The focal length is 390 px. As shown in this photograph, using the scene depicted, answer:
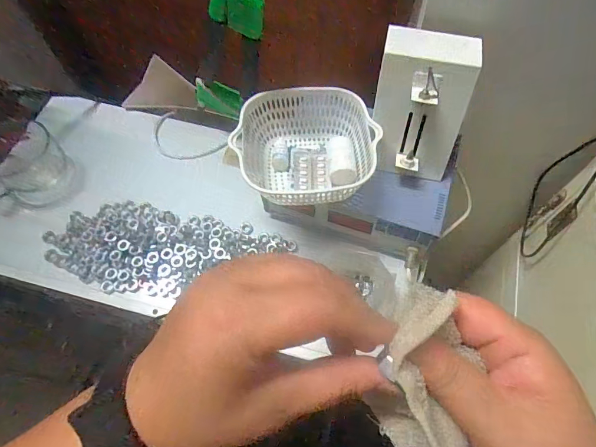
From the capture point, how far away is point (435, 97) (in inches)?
17.09

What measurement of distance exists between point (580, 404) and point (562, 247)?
490mm

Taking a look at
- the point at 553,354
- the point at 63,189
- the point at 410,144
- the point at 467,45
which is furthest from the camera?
the point at 63,189

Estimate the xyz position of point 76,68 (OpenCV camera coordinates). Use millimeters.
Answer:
(-374, -265, 701)

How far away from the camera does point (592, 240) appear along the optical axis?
0.489m

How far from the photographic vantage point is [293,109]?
553mm

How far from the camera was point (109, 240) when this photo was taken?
60.3cm

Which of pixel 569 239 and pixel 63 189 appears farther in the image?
pixel 63 189

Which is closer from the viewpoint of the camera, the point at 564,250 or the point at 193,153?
the point at 564,250

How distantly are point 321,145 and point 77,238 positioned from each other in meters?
0.396

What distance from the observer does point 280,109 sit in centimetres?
54.8

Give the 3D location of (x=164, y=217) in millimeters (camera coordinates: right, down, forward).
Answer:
(-205, -9, 624)

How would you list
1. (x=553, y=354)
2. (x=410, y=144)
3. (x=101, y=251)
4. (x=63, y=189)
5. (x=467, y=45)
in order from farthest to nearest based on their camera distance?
(x=63, y=189) → (x=101, y=251) → (x=410, y=144) → (x=467, y=45) → (x=553, y=354)

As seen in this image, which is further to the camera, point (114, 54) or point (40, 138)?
point (114, 54)

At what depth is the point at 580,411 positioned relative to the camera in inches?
6.33

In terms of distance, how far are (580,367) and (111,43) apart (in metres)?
0.877

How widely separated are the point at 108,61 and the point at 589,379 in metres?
0.875

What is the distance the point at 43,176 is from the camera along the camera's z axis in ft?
2.287

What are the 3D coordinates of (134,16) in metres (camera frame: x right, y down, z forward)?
(-0.289, -0.369, 0.723)

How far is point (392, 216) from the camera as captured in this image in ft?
1.718

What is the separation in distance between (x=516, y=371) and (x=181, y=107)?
0.740 m

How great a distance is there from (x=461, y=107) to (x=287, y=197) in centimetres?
24.9

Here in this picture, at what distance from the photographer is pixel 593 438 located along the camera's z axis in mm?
159
